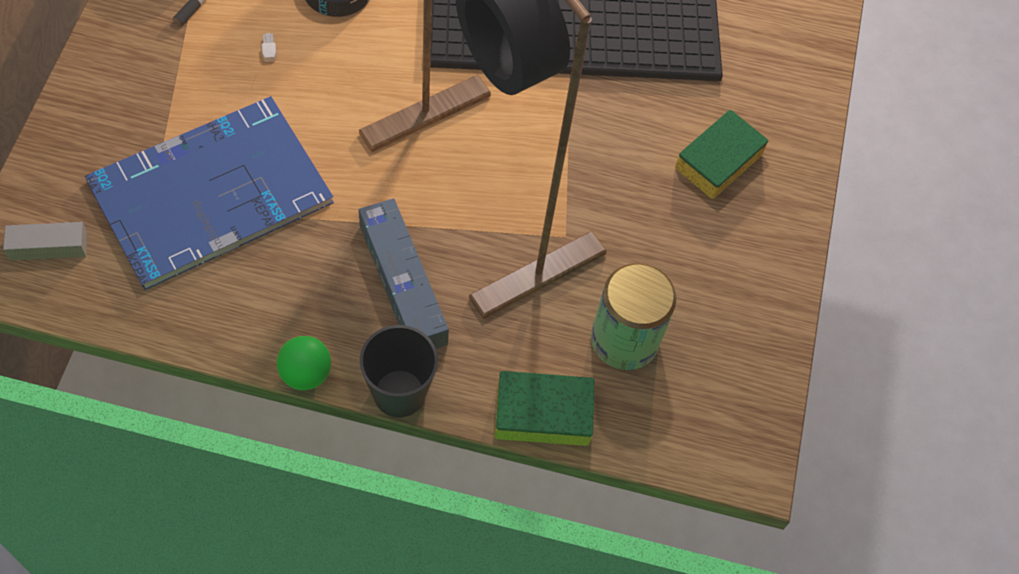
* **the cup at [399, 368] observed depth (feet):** 4
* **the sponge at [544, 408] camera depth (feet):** 4
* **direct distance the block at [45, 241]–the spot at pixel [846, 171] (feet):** 5
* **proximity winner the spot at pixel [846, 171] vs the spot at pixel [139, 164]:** spot at pixel [139, 164]
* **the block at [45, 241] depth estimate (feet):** 4
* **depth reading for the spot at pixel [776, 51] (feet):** 5
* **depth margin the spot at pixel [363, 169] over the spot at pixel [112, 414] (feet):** 1
